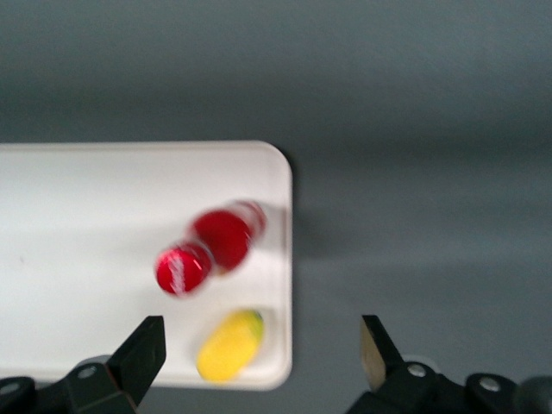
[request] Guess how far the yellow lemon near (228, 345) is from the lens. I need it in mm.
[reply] The camera is 320 millimeters from the yellow lemon near (228, 345).
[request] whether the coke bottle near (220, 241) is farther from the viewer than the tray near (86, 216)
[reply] No.
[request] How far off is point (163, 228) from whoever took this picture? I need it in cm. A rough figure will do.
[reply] 36 centimeters or so.
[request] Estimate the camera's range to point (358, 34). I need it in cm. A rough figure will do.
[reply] Approximately 34 centimeters.
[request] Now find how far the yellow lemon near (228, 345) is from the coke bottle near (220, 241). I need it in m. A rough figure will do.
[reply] Best guess: 0.14 meters.
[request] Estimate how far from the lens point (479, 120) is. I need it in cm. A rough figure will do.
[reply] The depth is 34 centimeters.
